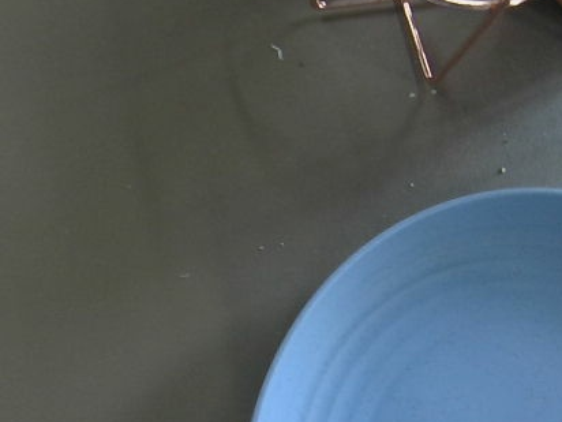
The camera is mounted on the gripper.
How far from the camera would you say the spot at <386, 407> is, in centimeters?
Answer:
It's roughly 23.6 cm from the lens.
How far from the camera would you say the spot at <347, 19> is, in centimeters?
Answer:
It's roughly 28.8 cm from the lens.
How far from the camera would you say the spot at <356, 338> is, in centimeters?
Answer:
It's roughly 23.3 cm from the lens.
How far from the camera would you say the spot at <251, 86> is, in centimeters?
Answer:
It's roughly 27.1 cm from the lens.
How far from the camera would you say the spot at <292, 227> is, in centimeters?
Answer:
It's roughly 25.6 cm from the lens.
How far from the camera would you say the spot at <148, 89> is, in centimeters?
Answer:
It's roughly 26.3 cm from the lens.
